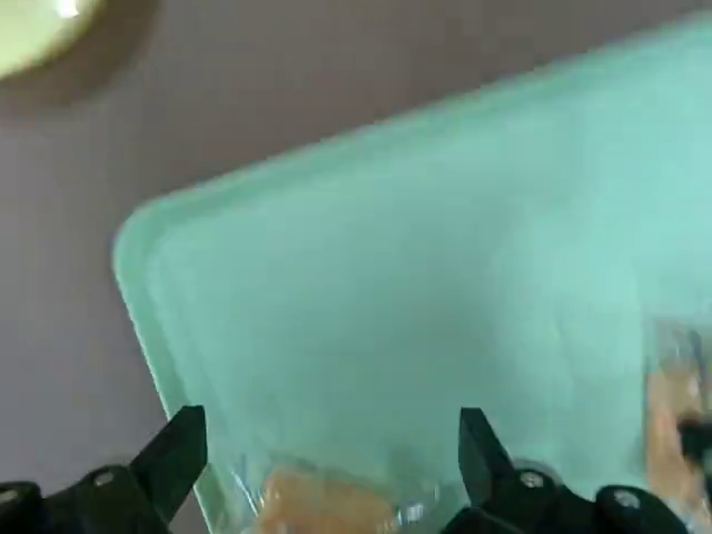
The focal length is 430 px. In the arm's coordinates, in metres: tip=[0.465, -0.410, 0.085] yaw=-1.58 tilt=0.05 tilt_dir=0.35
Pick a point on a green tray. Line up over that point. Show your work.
Green tray: pixel (478, 249)
Where the gripper would land: (348, 352)
Offset right in the picture: about 0.070 m
Offset up in the picture: about 0.057 m
Picture right, in the arm's axes = (cos(yaw), sin(yaw)) = (cos(-1.58), sin(-1.58)) = (-0.009, -1.000)
Picture up, in the arm's axes = (-sin(yaw), cos(yaw)) = (1.000, -0.009)
Move = offset right * picture right + offset up * picture up = 0.070 * (-0.009, -1.000) + 0.057 * (1.000, -0.009) = (0.056, -0.071) m
Goal = tip + move = (0.465, -0.410) + (0.056, -0.071) = (0.521, -0.481) m
Distance to move = sqrt(0.056^2 + (-0.071)^2) = 0.090 m
Lined up before moving (within 0.02 m)? 0.090 >= 0.02, so no
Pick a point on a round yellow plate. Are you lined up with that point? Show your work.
Round yellow plate: pixel (38, 28)
Where the gripper would land: (348, 352)
Offset right in the picture: about -0.165 m
Offset up in the picture: about 0.175 m
Picture right, in the arm's axes = (cos(yaw), sin(yaw)) = (cos(-1.58), sin(-1.58)) = (-0.009, -1.000)
Picture up, in the arm's axes = (-sin(yaw), cos(yaw)) = (1.000, -0.009)
Move = offset right * picture right + offset up * picture up = -0.165 * (-0.009, -1.000) + 0.175 * (1.000, -0.009) = (0.176, 0.163) m
Goal = tip + move = (0.465, -0.410) + (0.176, 0.163) = (0.641, -0.247) m
Distance to move = sqrt(0.176^2 + 0.163^2) = 0.240 m
Lined up (within 0.02 m)? 0.240 >= 0.02, so no
